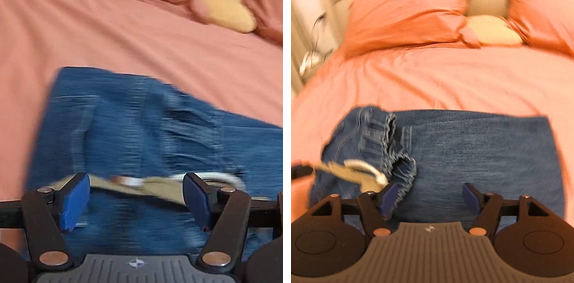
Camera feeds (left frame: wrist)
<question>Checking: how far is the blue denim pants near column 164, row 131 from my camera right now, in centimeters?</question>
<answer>~27.3cm.</answer>
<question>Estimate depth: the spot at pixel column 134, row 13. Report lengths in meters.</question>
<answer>~0.538m.</answer>
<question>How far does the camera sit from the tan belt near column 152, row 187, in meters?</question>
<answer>~0.220m.</answer>
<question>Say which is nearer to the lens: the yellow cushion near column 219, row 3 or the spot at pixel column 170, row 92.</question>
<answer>The spot at pixel column 170, row 92.</answer>
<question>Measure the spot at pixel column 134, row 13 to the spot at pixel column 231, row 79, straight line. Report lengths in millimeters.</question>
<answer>~247mm.</answer>
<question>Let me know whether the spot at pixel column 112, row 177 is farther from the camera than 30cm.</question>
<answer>No.</answer>
